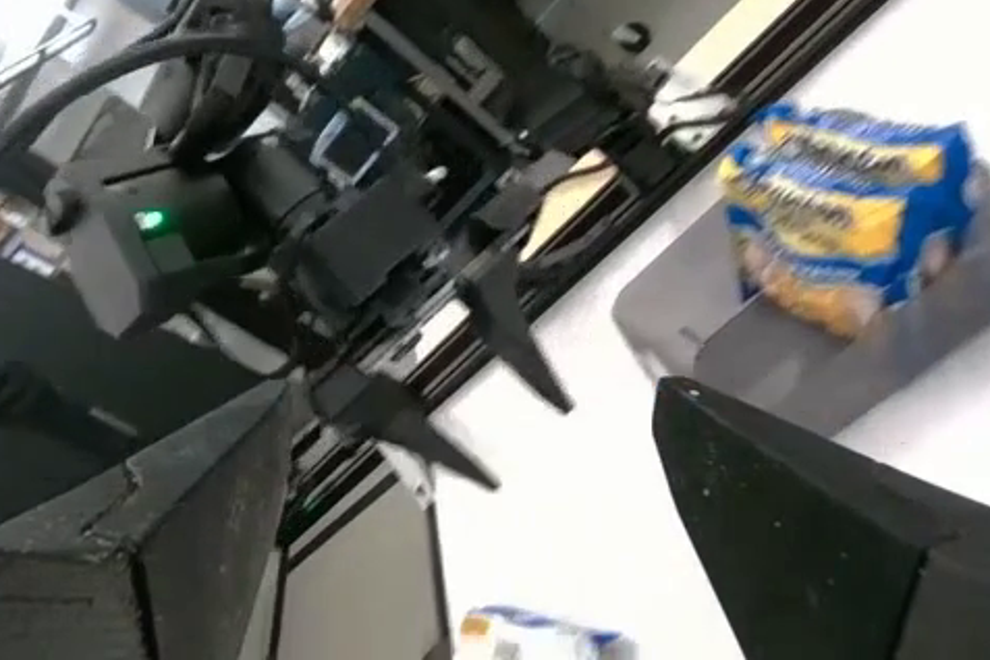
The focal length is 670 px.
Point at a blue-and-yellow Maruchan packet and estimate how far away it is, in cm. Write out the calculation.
Pixel: (847, 183)
Opposite edges: (726, 207), (963, 238)
Span in the image = √((963 - 726)² + (238 - 207)²) = 239 px
Actual span ≈ 13.0 cm
Distance = focal length × actual span / span in the image = 670 × 13.0 / 239 = 36.4 cm
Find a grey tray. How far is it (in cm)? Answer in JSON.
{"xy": [685, 318], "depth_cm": 47.9}
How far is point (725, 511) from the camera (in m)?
0.085
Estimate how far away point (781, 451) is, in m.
0.076
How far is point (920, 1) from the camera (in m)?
0.503
